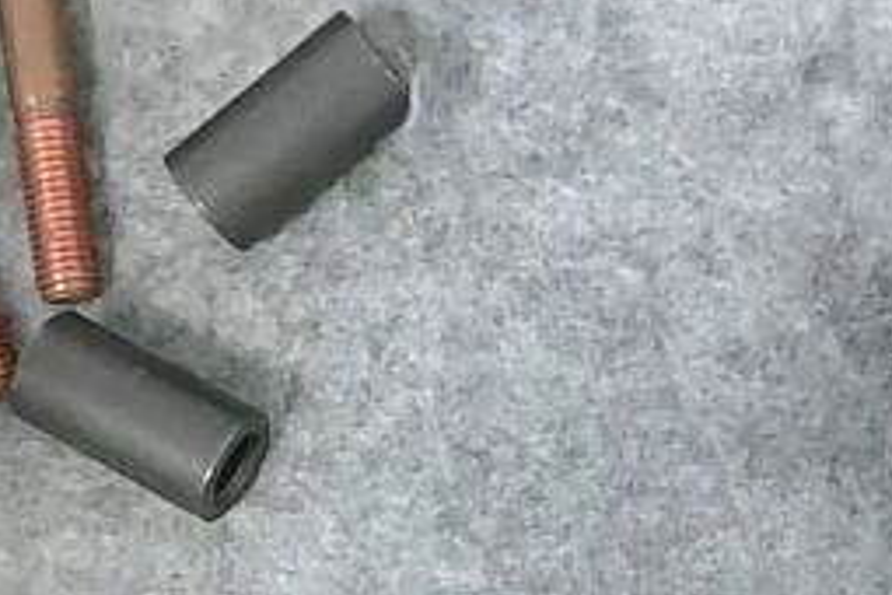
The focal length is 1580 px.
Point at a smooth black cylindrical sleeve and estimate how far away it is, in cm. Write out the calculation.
Location: (327, 103)
Opposite edges: (200, 211), (385, 56)
Apparent size = sqrt((385 - 200)^2 + (211 - 56)^2) = 241 px
True size ≈ 3.4 cm
Depth = focal length * true size / apparent size = 1580 * 3.4 / 241 = 22.3 cm
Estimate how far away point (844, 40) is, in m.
0.230
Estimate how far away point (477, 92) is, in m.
0.236
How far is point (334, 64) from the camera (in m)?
0.223
